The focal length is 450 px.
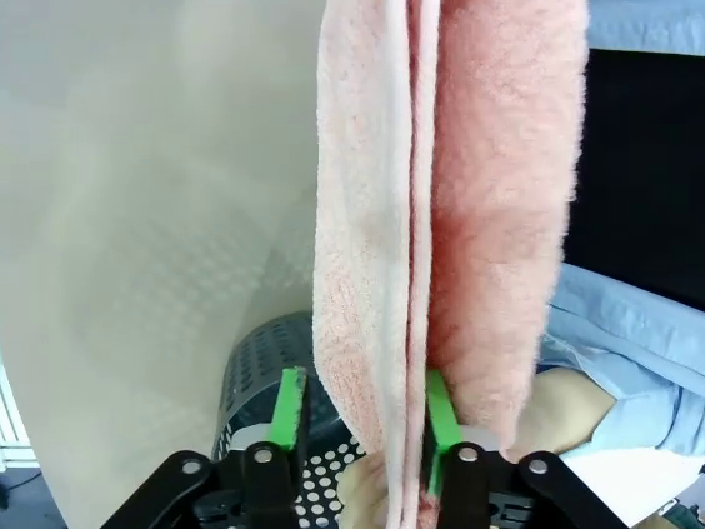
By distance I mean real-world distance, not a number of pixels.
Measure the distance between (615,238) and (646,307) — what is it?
66mm

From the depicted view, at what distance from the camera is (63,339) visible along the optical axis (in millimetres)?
468

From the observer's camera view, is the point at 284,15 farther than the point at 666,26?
Yes

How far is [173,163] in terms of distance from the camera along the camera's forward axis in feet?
1.537

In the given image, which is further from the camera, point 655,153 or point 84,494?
point 84,494

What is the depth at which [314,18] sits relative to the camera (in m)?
0.475

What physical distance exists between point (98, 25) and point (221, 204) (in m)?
0.262

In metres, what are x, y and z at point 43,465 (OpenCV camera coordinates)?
(-0.434, 0.281, 0.484)

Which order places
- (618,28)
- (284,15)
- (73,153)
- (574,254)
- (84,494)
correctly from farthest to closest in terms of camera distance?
1. (84,494)
2. (284,15)
3. (73,153)
4. (574,254)
5. (618,28)

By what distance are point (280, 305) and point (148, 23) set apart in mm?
371

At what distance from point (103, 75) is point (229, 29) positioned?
0.152 m

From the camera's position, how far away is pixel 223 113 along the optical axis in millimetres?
472

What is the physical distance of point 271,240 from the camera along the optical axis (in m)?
0.521

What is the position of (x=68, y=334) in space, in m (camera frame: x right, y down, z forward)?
(-0.344, 0.083, 0.469)

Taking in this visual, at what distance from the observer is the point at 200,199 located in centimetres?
48.7

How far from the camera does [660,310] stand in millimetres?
314

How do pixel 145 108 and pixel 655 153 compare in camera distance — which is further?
pixel 145 108

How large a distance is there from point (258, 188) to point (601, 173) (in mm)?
361

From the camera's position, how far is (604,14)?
11.87 inches

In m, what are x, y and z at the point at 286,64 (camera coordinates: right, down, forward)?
(-0.075, -0.229, 0.481)

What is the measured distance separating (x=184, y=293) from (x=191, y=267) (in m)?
0.033

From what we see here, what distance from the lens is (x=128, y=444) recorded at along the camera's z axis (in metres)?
0.518

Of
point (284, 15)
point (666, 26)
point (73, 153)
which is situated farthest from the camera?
point (284, 15)
